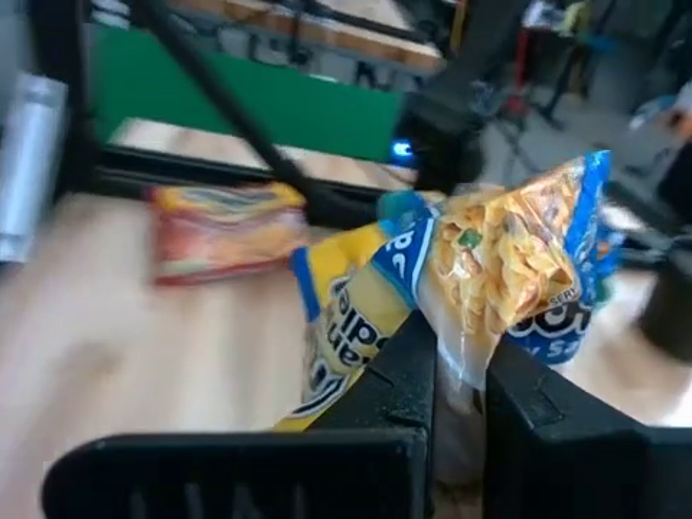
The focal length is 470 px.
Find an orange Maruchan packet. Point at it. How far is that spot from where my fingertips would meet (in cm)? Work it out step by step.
Where the fingertips would meet: at (456, 337), depth: about 10.9 cm
Orange Maruchan packet: at (231, 229), depth: about 41.0 cm
Forward = object depth - fingertip depth = 41.0 - 10.9 = 30.1 cm
Right of the fingertips: about -16.6 cm
Down from the fingertips: about -4.2 cm
Distance = sqrt(forward^2 + right^2 + down^2) = sqrt(30.1^2 + (-16.6)^2 + (-4.2)^2) = 34.6 cm
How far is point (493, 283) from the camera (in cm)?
9.5
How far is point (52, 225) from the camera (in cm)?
39.7
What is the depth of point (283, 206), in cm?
44.6
